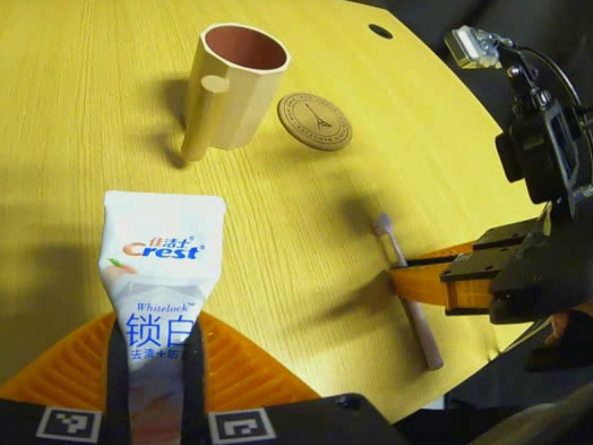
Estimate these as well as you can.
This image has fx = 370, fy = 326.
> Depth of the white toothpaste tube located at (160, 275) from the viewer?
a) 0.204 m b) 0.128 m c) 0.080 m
b
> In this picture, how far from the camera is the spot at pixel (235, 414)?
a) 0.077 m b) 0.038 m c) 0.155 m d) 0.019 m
a
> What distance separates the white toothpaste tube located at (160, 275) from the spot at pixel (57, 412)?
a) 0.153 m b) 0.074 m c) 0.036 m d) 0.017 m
b
